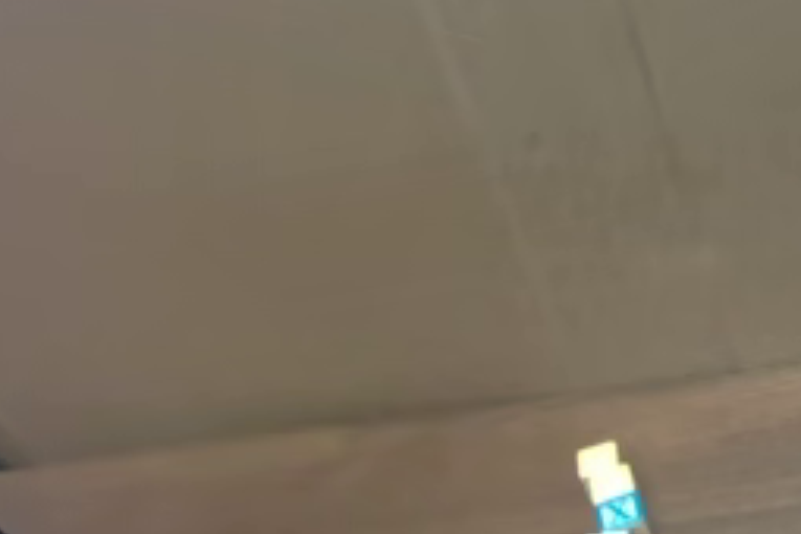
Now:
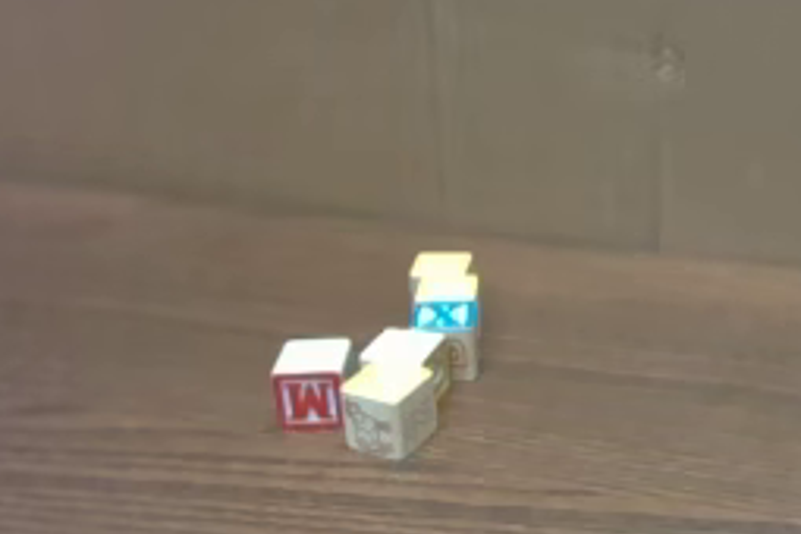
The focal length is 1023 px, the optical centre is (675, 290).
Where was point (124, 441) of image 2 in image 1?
out of view
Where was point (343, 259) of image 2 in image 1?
[515, 452]
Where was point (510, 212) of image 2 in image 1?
[617, 367]
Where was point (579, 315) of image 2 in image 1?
[704, 459]
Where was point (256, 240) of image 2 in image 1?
[443, 450]
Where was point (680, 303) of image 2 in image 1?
[772, 424]
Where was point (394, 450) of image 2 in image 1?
out of view
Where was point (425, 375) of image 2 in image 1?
out of view
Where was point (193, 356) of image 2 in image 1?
out of view
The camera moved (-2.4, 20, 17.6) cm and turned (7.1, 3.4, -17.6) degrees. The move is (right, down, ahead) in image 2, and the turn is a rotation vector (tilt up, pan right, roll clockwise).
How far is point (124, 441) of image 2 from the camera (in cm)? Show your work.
Same point in image 1: out of view, so can't triangulate
Estimated depth ≈ 45.2 cm
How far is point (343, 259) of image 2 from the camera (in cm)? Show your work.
Same point in image 1: (515, 452)
Lens distortion: small
With the camera's turn undone = (515, 452) rotated by (-7.1, -3.4, 17.6) degrees = (385, 518)
Shift in y = 518 - 259 = 259 px
Pixels from centre = 518 - 290 = 228 px
Depth = (focal length · move down - pixels from centre · move ahead) / shift = (1023 · 20 - 228 · 17.6) / 259 = (20460 - 4012.8) / 259 = 16447.2 / 259 = 63.5 cm
